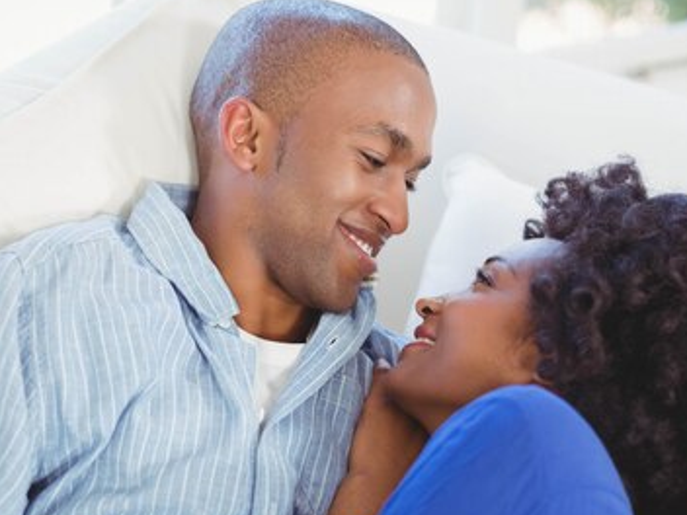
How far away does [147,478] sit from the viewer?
1102 millimetres

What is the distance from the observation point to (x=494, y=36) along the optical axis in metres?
2.20

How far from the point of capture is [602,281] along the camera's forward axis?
108cm

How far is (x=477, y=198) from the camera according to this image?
4.66 feet

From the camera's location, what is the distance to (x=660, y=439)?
1060 mm

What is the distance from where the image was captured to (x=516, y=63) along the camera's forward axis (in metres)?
1.61

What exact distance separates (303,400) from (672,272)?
38 cm

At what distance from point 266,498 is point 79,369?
0.21 m

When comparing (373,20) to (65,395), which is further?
(373,20)

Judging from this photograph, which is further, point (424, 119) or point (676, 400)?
point (424, 119)

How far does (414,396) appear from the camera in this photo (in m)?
1.17

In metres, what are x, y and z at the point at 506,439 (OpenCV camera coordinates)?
(0.12, 0.13, 0.85)

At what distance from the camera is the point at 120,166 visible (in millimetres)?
1281

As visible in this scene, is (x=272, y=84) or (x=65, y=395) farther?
(x=272, y=84)

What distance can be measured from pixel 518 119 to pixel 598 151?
0.38ft

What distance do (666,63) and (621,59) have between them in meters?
0.13

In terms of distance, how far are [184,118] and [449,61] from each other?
416 millimetres

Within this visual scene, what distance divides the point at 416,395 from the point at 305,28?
419mm

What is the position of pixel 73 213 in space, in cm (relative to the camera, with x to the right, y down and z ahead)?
(-28, -4, 123)

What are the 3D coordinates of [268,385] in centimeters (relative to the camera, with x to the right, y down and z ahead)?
(-8, 13, 124)

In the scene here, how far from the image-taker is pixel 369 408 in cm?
124
